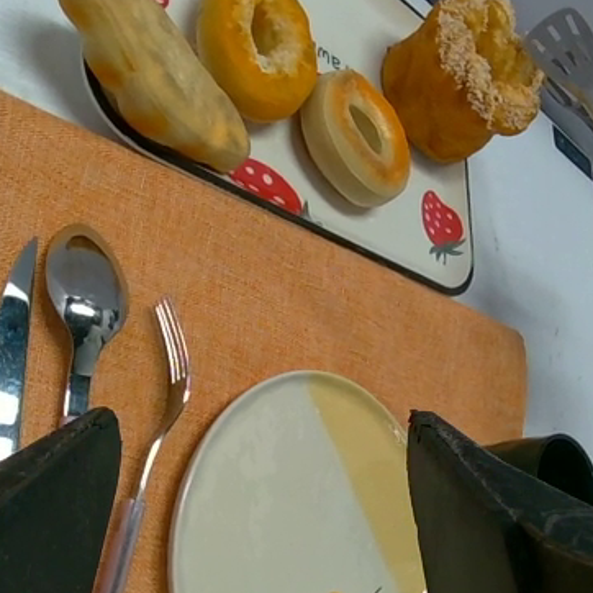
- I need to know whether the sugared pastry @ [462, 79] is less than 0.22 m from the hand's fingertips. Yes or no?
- no
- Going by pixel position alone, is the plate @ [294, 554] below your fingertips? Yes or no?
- yes
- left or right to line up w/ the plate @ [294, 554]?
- right
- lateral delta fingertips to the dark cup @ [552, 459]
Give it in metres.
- 0.190 m to the right
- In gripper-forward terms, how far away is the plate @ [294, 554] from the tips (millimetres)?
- 56 mm
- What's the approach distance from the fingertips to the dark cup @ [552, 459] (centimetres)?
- 14.2 cm
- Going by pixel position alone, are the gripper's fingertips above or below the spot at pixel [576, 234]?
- below
